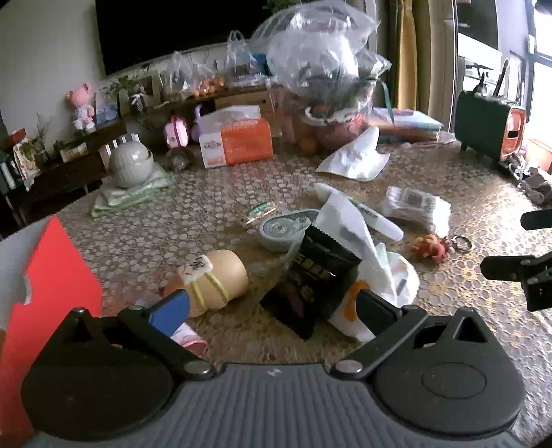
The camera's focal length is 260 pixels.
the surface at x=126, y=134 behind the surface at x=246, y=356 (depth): 132.4 cm
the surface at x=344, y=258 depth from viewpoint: 19.3 cm
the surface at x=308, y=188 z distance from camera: 37.2 cm
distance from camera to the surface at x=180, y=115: 150.7 cm
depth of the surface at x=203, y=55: 143.0 cm
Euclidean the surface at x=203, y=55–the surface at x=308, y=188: 163.6 cm
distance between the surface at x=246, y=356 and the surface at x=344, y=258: 10.7 cm
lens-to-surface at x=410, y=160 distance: 43.1 cm
